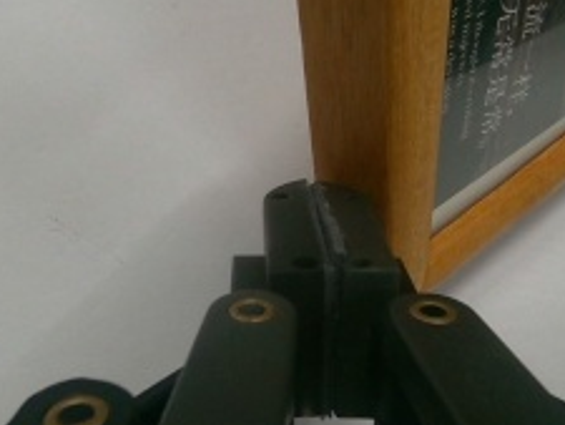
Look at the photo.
[request] Is distance camera to the point at (x=435, y=298) smaller than 40 millimeters?
[reply] no
[request] depth of the point at (x=48, y=38)
In millimetres, please. Leave out the unit.
[reply] 149
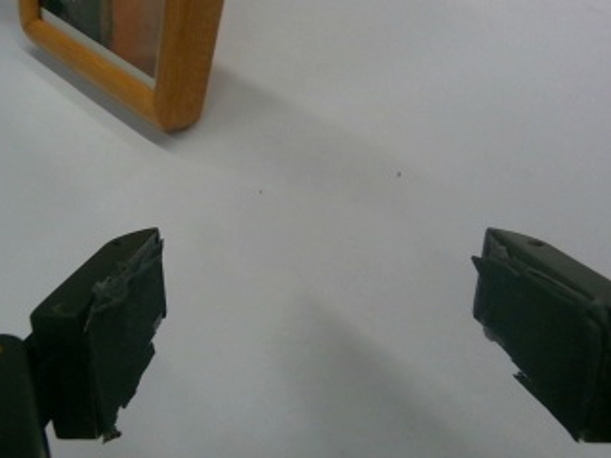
[request] Is distance camera to the point at (x=126, y=222) smaller than 130 millimeters?
[reply] no
[request] depth of the point at (x=308, y=222)
In millimetres, please. Leave out the unit.
[reply] 169
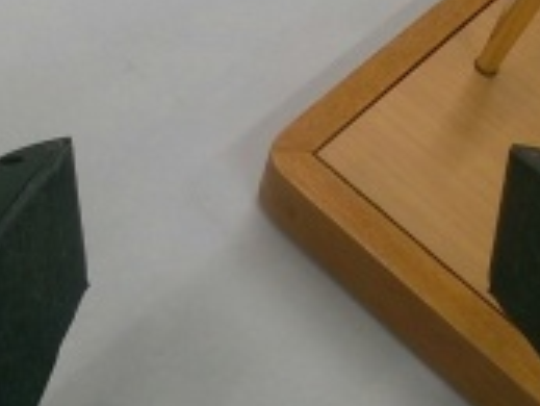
[request] Is distance camera to the point at (x=397, y=95) smaller than 200 millimeters?
[reply] yes
[request] depth of the point at (x=92, y=188)
In millimetres, please. Leave out the unit.
[reply] 153
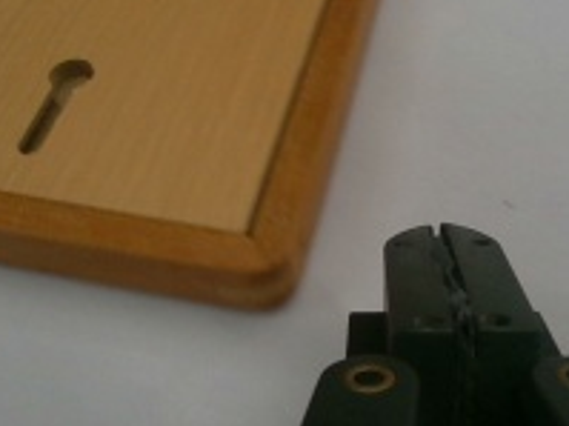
[request] Is distance camera to the point at (x=221, y=421) smaller than 300 millimeters?
[reply] yes
[request] depth of the point at (x=167, y=270)
In millimetres, please. Leave out the unit.
[reply] 131
